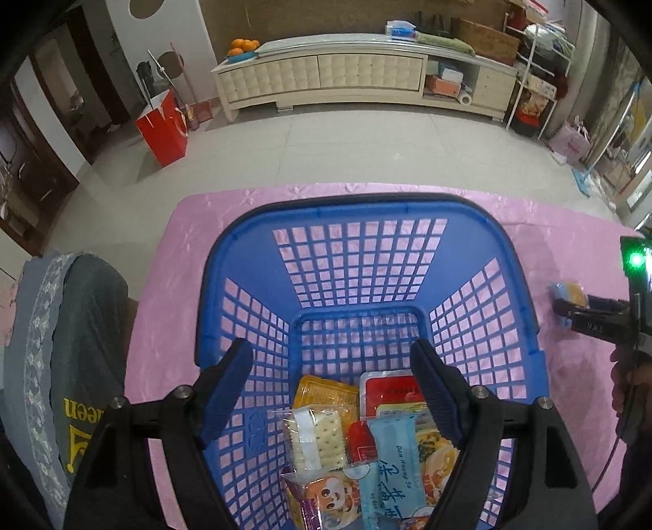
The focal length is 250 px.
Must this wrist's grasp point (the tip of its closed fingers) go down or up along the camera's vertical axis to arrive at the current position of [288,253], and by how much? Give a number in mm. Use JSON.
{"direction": "up", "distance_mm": 48}

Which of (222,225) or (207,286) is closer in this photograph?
(207,286)

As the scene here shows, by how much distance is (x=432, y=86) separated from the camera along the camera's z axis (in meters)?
1.008

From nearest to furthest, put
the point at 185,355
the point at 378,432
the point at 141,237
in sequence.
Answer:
the point at 378,432 < the point at 185,355 < the point at 141,237

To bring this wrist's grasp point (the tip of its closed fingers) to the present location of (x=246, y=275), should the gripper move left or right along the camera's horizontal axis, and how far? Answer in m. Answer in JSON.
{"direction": "left", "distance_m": 0.052}

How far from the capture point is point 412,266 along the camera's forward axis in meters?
0.189

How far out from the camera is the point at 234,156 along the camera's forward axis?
1.043m

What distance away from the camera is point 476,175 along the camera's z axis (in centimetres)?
90.5

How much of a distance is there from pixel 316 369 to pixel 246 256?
12.7 centimetres

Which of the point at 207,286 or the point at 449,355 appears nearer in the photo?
the point at 207,286

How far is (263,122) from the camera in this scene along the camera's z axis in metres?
1.156

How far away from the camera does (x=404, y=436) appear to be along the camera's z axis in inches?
5.24

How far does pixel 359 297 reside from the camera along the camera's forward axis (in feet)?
0.749

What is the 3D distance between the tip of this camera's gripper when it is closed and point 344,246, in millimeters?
65

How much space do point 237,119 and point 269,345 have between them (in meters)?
1.502

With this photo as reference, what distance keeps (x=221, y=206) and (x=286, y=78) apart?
1.138m

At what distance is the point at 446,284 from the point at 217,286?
165 millimetres

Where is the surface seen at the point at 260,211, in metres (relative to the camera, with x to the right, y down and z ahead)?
(-0.041, -0.036, 0.140)

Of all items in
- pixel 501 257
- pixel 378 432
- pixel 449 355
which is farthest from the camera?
pixel 449 355

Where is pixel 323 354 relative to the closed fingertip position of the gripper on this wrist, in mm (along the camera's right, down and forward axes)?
(-5, 41, 94)

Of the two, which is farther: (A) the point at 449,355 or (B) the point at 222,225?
(B) the point at 222,225

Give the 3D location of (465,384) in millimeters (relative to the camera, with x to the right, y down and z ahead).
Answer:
(48, 39, 72)

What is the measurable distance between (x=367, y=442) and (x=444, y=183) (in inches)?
38.69

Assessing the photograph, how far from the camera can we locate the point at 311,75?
0.978 metres

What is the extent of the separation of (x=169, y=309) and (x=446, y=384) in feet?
0.965

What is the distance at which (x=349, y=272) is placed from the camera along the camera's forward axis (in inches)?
7.70

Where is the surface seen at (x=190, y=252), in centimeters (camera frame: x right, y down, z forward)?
(-18.0, -2.7, 28.7)
